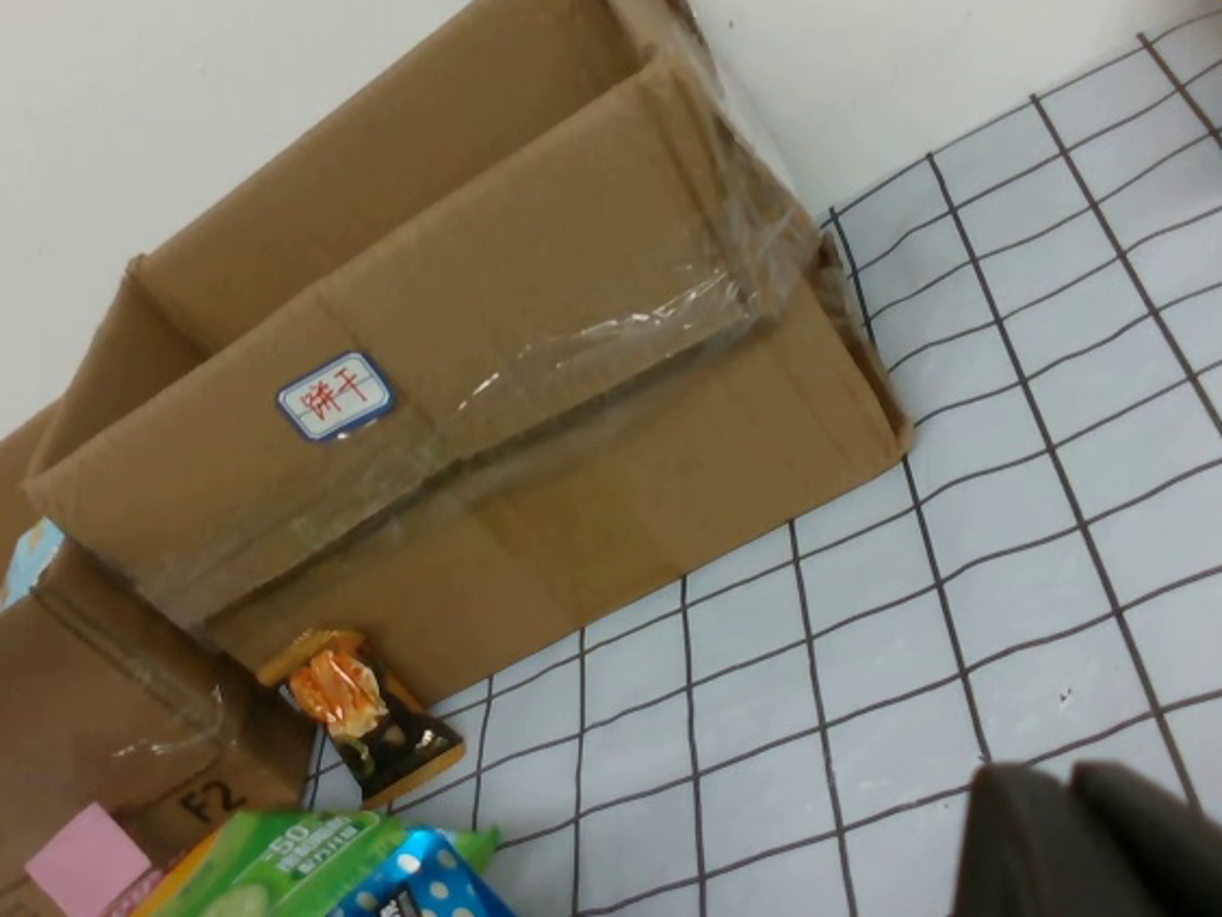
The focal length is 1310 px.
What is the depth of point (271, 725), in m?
0.580
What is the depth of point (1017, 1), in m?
0.579
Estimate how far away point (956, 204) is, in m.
0.587
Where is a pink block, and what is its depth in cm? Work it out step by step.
Position in the image: (89, 863)
Edges: (56, 834), (118, 895)
Apparent size = √((118 - 56)² + (895 - 834)²) = 87 px
True size ≈ 3.6 cm
Depth = focal length × true size / apparent size = 1310 × 3.6 / 87 = 54.2 cm
